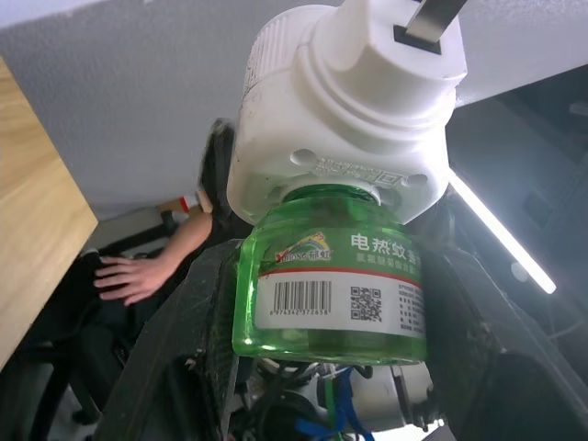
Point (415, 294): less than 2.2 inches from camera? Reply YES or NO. NO.
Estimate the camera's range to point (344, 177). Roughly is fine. 3 inches.
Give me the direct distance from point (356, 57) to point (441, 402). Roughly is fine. 3 inches.
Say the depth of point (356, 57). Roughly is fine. 3 inches.
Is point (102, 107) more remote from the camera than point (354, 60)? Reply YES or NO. YES.
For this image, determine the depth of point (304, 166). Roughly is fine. 3 inches.
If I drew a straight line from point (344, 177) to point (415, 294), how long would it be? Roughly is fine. 1 inch.
